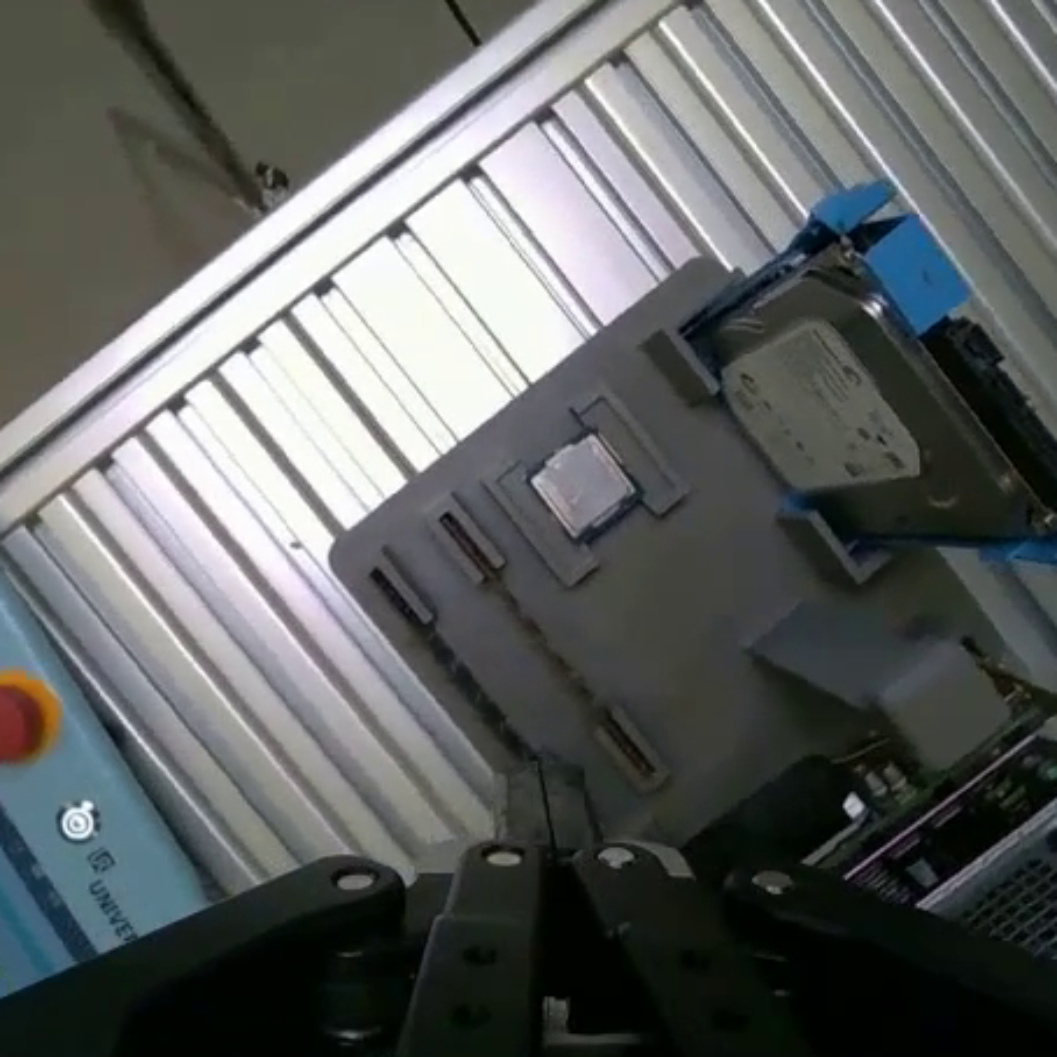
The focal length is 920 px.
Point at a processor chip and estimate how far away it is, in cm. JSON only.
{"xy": [583, 485], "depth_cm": 37.5}
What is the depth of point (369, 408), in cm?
39.1
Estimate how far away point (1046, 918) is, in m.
0.309
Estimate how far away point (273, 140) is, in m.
1.152
